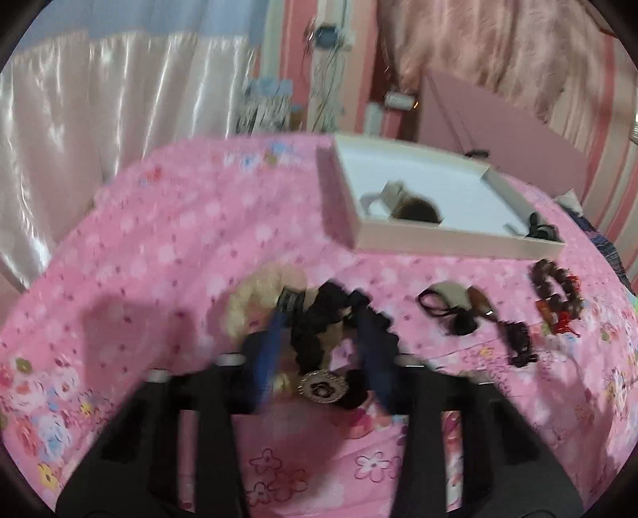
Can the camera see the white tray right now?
Yep.
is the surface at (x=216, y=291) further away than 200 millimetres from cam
Nope.
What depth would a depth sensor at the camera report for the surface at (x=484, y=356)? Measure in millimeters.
137 millimetres.
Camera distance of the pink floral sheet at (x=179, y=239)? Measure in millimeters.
182 millimetres.
